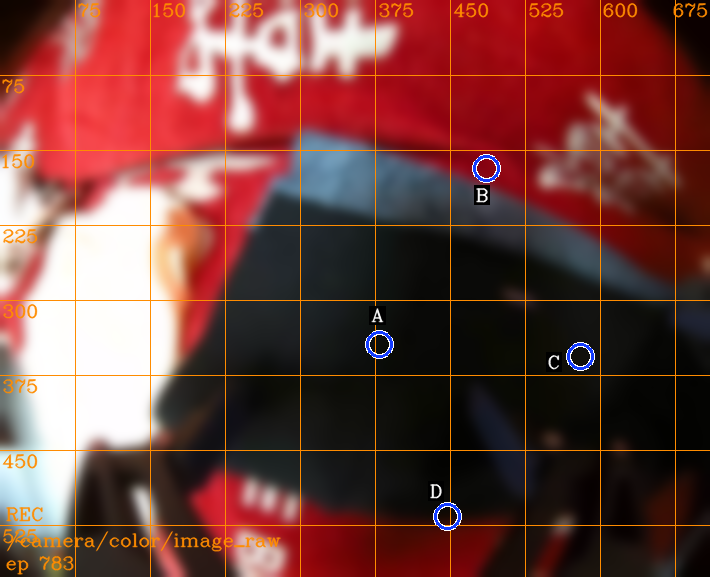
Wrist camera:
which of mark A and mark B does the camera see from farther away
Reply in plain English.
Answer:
The farther one is mark B.
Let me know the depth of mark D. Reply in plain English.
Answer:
10.0 cm from the camera.
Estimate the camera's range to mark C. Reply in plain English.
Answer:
That's 13.0 cm.
